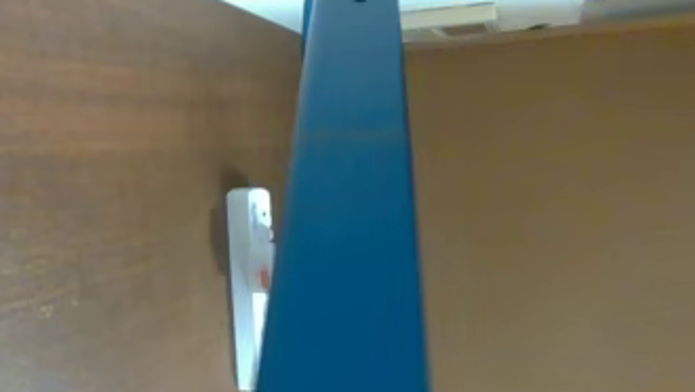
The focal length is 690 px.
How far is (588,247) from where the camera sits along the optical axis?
3.221 feet

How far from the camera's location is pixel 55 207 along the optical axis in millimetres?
454

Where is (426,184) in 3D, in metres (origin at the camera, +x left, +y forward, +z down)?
(-0.123, 1.055, -0.018)

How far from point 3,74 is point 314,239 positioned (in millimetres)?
397

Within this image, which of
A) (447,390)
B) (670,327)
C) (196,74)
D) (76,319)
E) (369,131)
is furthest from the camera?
(447,390)

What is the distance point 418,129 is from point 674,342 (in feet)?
1.585

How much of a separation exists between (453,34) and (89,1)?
57.3cm

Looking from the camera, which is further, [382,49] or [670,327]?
[670,327]

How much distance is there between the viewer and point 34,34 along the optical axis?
44.1 cm

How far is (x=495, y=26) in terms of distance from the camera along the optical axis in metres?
0.946

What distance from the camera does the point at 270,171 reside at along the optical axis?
799mm

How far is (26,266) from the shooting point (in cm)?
42.7

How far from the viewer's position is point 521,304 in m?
1.014

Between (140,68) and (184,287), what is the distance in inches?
7.49

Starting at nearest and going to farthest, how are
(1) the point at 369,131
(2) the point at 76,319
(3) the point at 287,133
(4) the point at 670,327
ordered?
(1) the point at 369,131
(2) the point at 76,319
(3) the point at 287,133
(4) the point at 670,327

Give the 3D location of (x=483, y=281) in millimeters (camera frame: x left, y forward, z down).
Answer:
(-206, 1030, 129)

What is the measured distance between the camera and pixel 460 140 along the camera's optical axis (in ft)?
3.402

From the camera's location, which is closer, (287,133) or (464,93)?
(287,133)

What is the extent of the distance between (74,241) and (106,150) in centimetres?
7.4

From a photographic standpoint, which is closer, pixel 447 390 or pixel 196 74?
pixel 196 74

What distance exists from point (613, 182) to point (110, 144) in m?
0.721

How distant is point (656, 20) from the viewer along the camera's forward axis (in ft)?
3.118

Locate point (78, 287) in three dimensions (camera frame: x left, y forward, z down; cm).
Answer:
(18.3, 47.3, 6.3)
